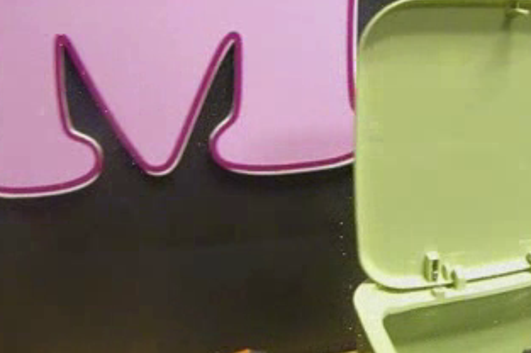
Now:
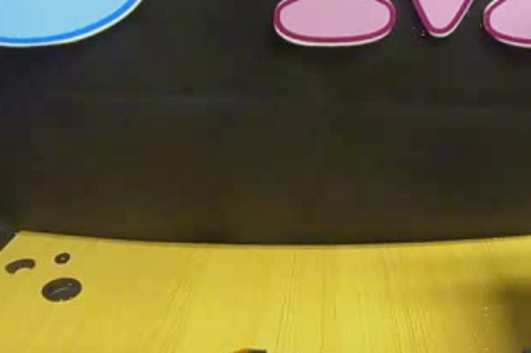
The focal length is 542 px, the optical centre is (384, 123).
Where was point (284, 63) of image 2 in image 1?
out of view
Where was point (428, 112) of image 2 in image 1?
[166, 255]
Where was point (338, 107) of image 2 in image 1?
[64, 258]
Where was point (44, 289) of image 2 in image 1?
out of view
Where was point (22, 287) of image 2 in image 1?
out of view
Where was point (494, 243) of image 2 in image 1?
out of view
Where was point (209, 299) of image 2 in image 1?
out of view
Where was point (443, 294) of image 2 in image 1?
out of view
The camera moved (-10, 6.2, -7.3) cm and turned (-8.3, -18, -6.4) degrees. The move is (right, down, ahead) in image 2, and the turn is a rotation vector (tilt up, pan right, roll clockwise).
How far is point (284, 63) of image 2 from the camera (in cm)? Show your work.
Same point in image 1: out of view, so can't triangulate
Depth by eye ≈ 51.4 cm
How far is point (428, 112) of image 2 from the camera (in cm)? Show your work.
Same point in image 1: (166, 255)
Lens distortion: too large to triangulate
Depth by eye ≈ 56.2 cm
